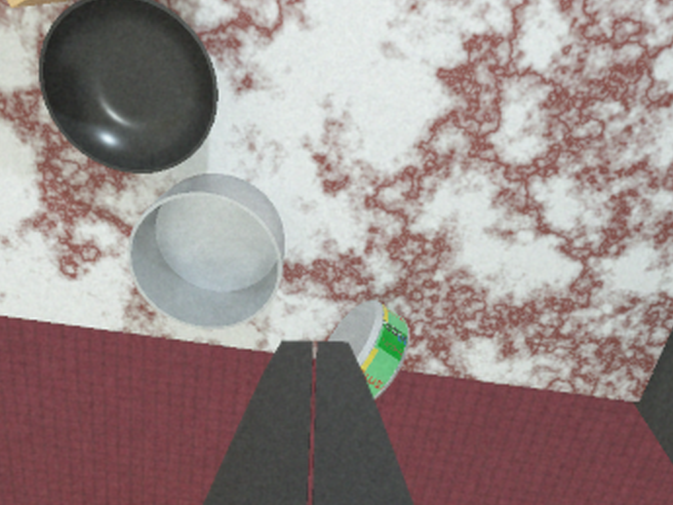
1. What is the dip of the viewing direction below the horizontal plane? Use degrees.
Approximately 63°.
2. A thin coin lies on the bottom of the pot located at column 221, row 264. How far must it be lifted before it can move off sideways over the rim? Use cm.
Approximately 5.0cm.
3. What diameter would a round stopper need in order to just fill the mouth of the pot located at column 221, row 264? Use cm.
Approximately 11.4cm.
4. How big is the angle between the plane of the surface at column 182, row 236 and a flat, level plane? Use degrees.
Approximately 0°.
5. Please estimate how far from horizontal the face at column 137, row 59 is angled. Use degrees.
Approximately 0°.
